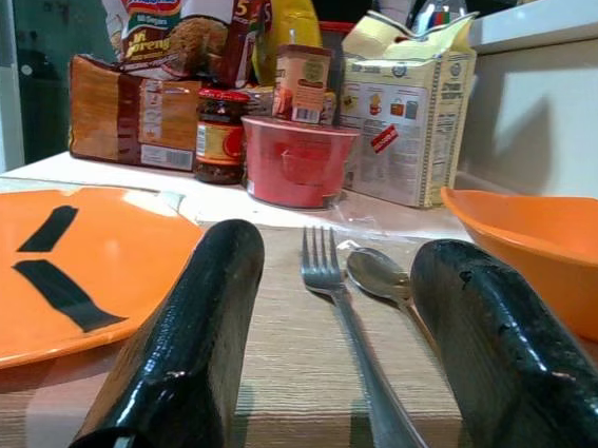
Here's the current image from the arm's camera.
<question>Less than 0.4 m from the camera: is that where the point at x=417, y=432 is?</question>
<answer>Yes</answer>
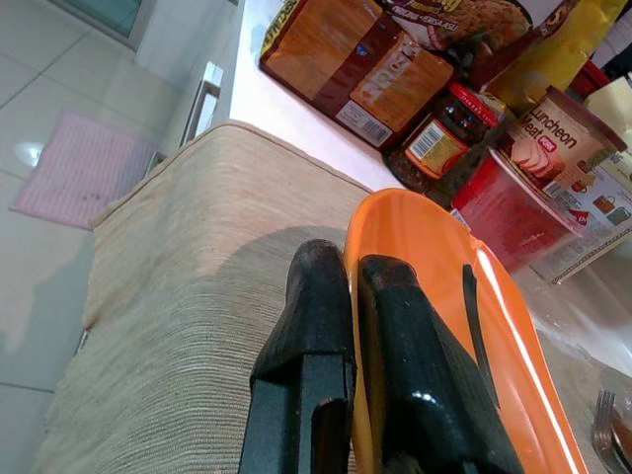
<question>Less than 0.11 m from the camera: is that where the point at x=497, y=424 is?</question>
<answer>Yes</answer>
